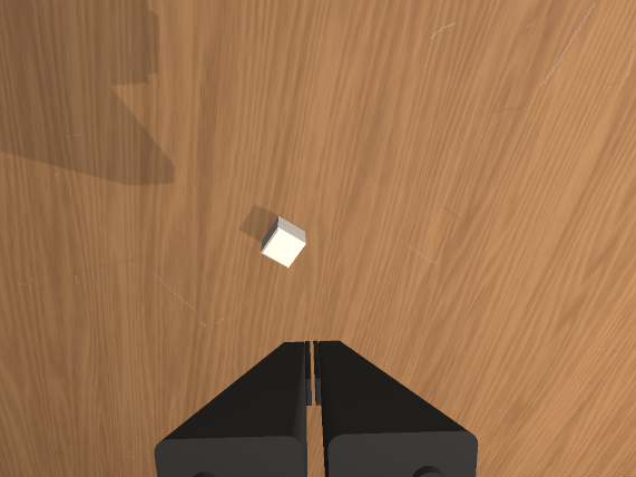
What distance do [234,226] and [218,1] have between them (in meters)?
0.103

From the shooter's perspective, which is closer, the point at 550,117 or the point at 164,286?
the point at 550,117

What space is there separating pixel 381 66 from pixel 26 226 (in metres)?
0.196

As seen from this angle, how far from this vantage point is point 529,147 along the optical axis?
18.6 centimetres

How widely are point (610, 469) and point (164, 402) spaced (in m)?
0.352

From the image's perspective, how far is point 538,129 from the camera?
18.2cm

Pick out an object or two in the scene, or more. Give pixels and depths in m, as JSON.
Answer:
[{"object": "cube", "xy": [283, 242], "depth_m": 0.180}]

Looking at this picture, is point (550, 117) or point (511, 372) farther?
point (511, 372)

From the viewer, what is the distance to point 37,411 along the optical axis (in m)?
0.239

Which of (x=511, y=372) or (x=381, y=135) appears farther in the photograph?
(x=511, y=372)

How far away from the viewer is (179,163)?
17.6cm

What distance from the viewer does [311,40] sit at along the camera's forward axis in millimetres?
158

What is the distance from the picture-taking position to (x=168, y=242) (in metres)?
0.194

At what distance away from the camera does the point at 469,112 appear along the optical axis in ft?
0.578

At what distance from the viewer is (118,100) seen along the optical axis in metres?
0.162

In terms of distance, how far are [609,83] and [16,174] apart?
0.946 feet

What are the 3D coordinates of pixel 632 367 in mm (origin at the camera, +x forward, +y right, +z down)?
(258, 212, 87)

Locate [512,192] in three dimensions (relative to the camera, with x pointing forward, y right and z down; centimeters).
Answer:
(19.6, 10.2, -2.5)
